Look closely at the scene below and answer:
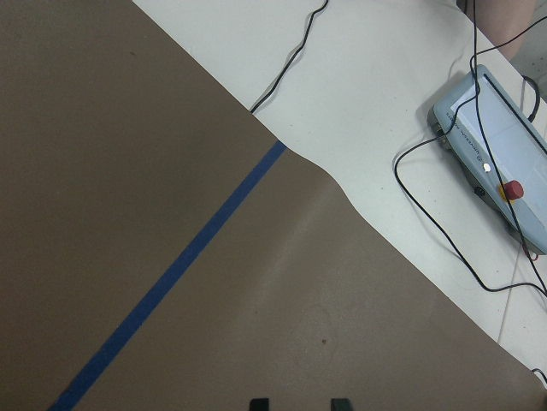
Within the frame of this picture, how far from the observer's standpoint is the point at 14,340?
0.707 feet

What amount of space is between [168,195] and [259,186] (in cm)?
7.4

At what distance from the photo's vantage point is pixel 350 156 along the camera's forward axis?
0.54 meters

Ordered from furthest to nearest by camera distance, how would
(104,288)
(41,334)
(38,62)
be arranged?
(38,62), (104,288), (41,334)

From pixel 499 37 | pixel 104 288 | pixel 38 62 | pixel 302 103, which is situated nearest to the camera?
pixel 104 288

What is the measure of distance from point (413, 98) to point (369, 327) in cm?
44.6

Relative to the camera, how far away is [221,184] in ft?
1.01

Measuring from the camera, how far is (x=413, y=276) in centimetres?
36.5

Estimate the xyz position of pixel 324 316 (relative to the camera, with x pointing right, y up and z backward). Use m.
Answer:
(0.039, -0.084, -0.309)

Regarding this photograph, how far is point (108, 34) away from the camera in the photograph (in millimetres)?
306

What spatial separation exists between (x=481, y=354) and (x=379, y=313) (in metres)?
0.12

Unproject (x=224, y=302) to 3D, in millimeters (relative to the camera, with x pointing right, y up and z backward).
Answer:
(-34, -66, -276)

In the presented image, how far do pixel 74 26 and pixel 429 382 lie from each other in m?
0.40

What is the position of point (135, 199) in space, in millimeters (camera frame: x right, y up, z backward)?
(-95, 5, -272)

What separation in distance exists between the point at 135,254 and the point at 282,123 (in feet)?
0.96

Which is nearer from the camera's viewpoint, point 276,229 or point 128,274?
point 128,274

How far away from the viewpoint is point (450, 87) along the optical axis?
0.71m

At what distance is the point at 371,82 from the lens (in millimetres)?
609

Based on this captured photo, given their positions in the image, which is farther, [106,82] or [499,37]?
[499,37]

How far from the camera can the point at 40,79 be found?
0.27 metres

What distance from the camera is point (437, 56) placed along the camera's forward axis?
2.370ft

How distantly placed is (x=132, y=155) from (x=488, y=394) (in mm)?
368
